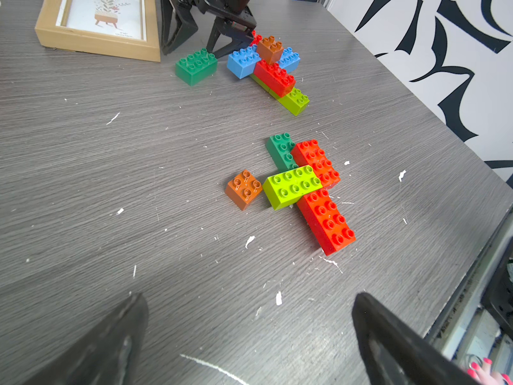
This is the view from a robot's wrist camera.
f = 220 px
Report fingertip-to-loose dark green brick range.
Answer:
32.5 centimetres
How much left-right adjustment before the fingers are lined up with the orange-brown square?
Answer:
0.4 centimetres left
How far should the end effector advance along its axis to be level with the orange-brown square?
Answer:
15.3 centimetres
